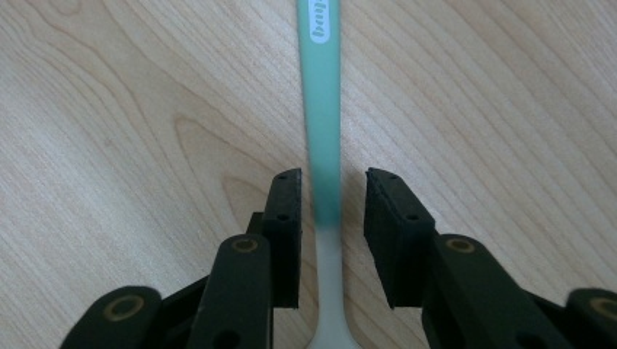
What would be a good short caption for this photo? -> Gripper poised around a teal utensil
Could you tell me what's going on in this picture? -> Two black gripper fingers are positioned on either side of a slim utensil with a teal handle that fades to a pale, whitish end. The utensil lies on a light wood-grain surface, and both its ends run out of the frame.
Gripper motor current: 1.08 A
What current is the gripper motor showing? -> The gripper motor current reads 1.08 A.
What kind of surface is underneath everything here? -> It is a light surface with a wood-grain pattern.
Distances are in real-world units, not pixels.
Q: distance between the point at (492, 162) and the point at (25, 67)? -> 17.5 centimeters
How far from the camera would you say the green-handled spoon at (325, 122) is? -> 11.4 centimeters
Tell me the distance between the point at (162, 87) and the green-handled spoon at (325, 122). -> 6.1 centimeters
